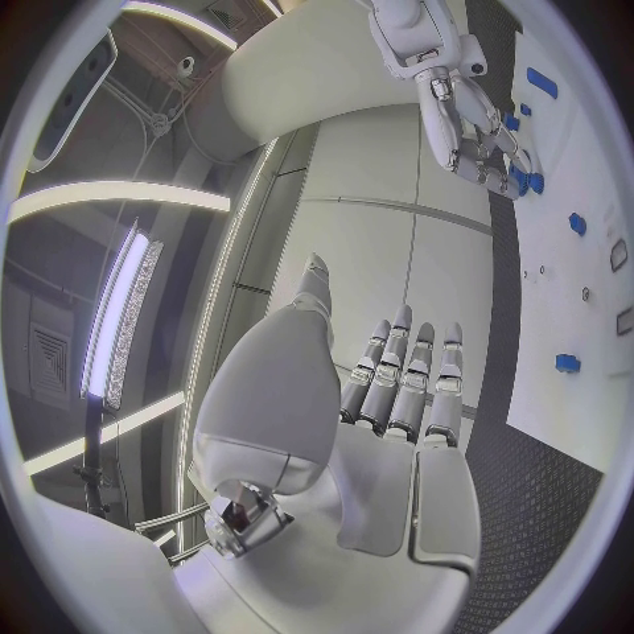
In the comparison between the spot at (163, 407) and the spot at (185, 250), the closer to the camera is the spot at (163, 407).
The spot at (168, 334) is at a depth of 1.58 m.
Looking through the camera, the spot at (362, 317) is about 0.96 m away.
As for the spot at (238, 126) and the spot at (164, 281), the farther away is the spot at (164, 281).
